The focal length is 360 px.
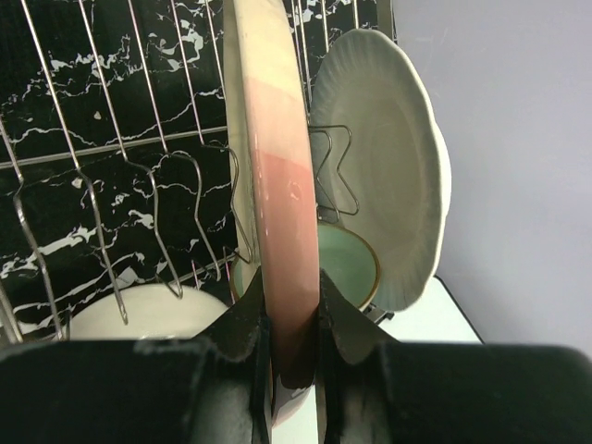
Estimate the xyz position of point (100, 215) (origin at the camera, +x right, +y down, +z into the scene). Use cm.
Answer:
(-14.5, -0.8, 26.2)

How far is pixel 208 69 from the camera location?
30.6 centimetres

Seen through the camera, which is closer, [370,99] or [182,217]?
[370,99]

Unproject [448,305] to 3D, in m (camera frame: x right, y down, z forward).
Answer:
(0.235, 0.126, 0.570)

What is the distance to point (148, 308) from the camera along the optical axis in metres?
0.237

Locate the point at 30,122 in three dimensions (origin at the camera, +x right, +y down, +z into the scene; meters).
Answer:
(-0.170, -0.065, 0.226)

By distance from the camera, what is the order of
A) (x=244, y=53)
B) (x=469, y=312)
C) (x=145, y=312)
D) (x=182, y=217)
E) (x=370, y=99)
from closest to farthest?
(x=244, y=53) → (x=145, y=312) → (x=370, y=99) → (x=182, y=217) → (x=469, y=312)

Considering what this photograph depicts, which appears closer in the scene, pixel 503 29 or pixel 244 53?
pixel 244 53

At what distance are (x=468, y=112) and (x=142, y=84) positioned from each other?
1.340ft

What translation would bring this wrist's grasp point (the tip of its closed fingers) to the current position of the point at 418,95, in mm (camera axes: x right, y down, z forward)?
(65, -89, 42)

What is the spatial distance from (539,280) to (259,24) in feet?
1.902

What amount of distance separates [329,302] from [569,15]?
17.64 inches

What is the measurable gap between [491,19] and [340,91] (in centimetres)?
26.3

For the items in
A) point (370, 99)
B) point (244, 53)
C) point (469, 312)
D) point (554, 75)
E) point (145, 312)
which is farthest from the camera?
point (469, 312)

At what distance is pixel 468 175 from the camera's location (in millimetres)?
526

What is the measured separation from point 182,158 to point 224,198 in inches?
2.18

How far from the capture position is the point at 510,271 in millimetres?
551

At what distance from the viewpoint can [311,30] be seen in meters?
0.382

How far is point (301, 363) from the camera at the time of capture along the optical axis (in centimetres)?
10.2

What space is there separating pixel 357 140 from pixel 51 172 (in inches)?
8.81

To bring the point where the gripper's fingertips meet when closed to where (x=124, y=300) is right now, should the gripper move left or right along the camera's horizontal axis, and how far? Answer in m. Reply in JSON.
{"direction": "left", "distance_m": 0.113}

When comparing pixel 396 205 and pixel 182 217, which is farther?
pixel 182 217

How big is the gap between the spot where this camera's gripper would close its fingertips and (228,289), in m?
0.214

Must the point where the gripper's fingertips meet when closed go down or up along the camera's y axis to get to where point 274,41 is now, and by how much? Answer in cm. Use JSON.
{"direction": "up", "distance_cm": 6.6}

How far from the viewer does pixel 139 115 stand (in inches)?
10.68

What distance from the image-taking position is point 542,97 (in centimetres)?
41.7

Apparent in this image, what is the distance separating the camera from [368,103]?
0.262m
